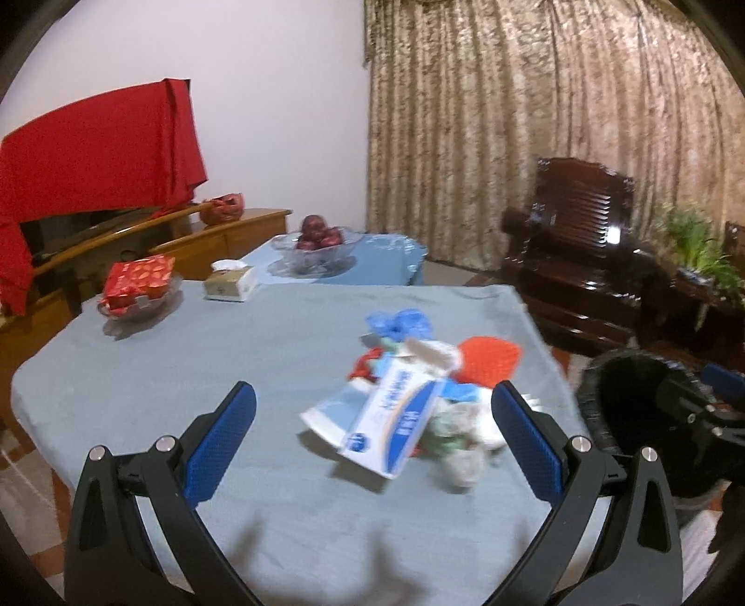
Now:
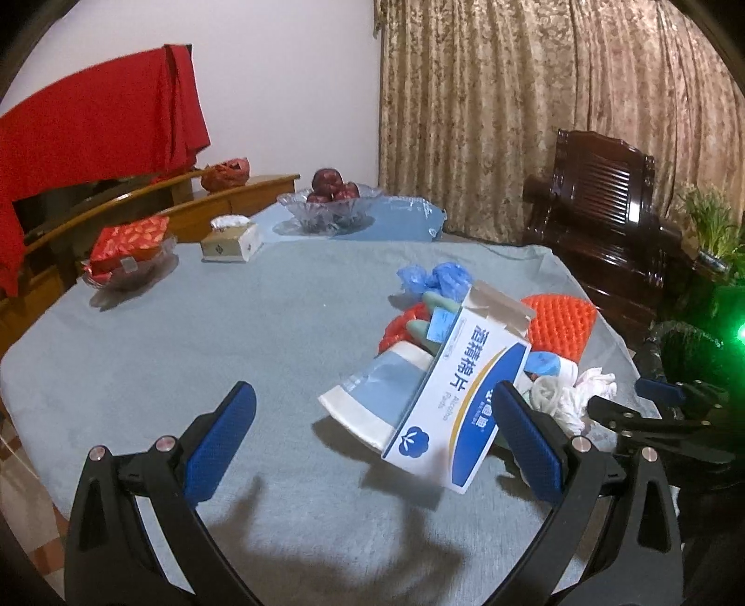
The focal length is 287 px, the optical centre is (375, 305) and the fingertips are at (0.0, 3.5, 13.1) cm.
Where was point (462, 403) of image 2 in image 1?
[391, 419]
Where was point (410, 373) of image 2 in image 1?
[360, 398]
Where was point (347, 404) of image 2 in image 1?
[320, 419]
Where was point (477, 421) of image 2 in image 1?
[401, 431]
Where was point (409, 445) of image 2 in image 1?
[358, 444]
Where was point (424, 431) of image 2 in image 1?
[367, 436]
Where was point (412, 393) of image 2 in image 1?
[358, 411]
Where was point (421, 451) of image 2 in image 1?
[366, 449]
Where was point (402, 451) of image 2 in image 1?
[353, 449]
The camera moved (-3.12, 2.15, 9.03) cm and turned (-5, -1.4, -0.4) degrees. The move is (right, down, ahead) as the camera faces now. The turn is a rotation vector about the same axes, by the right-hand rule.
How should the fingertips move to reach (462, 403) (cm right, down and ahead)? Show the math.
Same point in image 1: (391, 419)
Lens distortion: too large to triangulate
Depth: about 15.1 cm
Right of the camera: about 4.9 cm
Down from the camera: about 5.5 cm
Offset = (right, down, depth) - fingertips = (4.9, 5.5, 15.1) - (0.0, 3.5, 13.1) = (4.9, 2.0, 2.0) cm
Between the fingers? no
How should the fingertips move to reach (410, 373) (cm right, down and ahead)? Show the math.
Same point in image 1: (360, 398)
Lens distortion: small
Without the rotation = (360, 398) rotated by (5, 1.4, 0.4) degrees = (367, 371)
Shift in x = 367 - 410 = -43 px
Pixels from centre = 367 - 375 = -8 px
Depth = (focal length * move right - pixels from centre * move ahead) / shift = (287 * (-3.12) - (-8) * 9.03) / (-43) = (-895.44 - (-72.24)) / (-43) = -823.2 / (-43) = 19.1 cm
Right of the camera = (x - centre x) * depth / focal length = (410 - 375) * 19.1 / 287 = 2.3 cm
Down from the camera = (y - centre y) * depth / focal length = (373 - 305) * 19.1 / 287 = 4.5 cm
Offset = (right, down, depth) - fingertips = (2.3, 4.5, 19.1) - (0.0, 3.5, 13.1) = (2.3, 1.0, 6.0) cm
Between the fingers? no
